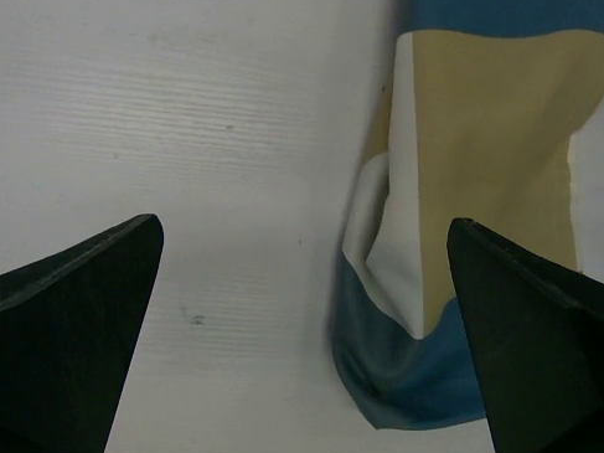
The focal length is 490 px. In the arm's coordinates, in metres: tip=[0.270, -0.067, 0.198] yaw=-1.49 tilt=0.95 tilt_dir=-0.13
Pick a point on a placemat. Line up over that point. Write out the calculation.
Placemat: pixel (501, 113)
Going straight down, the gripper lands at: (240, 204)
Error right in the image: about 0.167 m
Error up in the image: about 0.062 m
Image right, in the arm's axes = (cos(yaw), sin(yaw)) = (cos(-1.49), sin(-1.49)) = (0.081, -0.997)
Image up, in the arm's axes = (-sin(yaw), cos(yaw)) = (0.997, 0.081)
Move = error right * image right + error up * image up = 0.167 * (0.081, -0.997) + 0.062 * (0.997, 0.081) = (0.075, -0.161) m
Goal = tip + move = (0.270, -0.067) + (0.075, -0.161) = (0.345, -0.228) m
Length of the move = sqrt(0.075^2 + (-0.161)^2) = 0.178 m
Lined up to begin with (within 0.02 m)? 0.178 >= 0.02, so no
